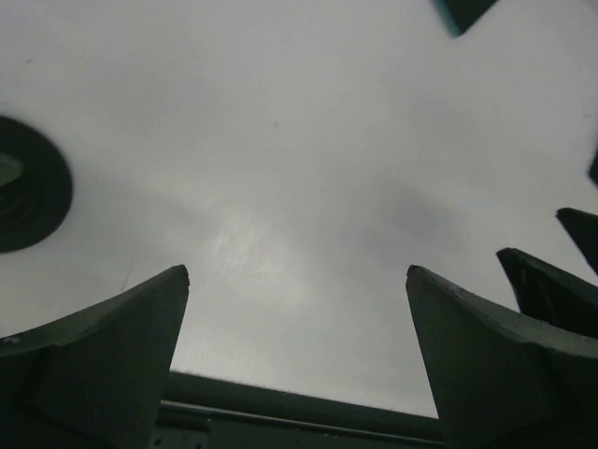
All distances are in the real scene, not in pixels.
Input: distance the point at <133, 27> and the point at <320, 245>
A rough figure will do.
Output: About 0.28 m.
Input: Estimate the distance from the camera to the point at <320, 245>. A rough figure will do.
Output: Its depth is about 0.41 m.
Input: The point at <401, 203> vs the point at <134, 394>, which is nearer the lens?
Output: The nearer one is the point at <134, 394>.
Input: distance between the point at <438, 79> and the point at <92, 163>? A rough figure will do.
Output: 0.41 m or so.
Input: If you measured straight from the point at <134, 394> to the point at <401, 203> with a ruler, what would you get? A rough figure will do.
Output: Estimated: 0.40 m.
